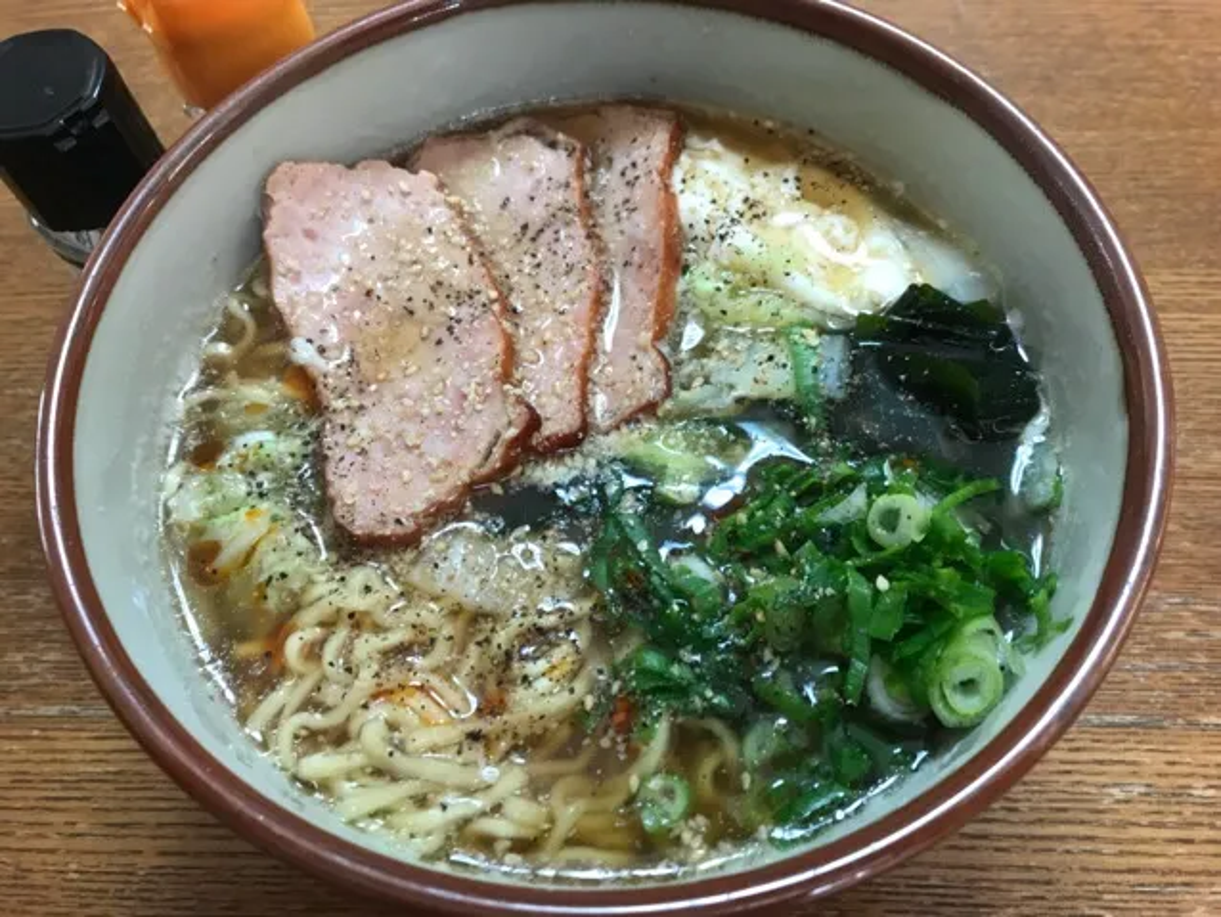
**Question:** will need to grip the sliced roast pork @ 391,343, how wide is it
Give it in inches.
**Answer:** 1.4 inches

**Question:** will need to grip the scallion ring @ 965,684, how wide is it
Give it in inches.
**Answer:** 0.5 inches

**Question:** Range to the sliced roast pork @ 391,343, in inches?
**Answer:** 12.9 inches

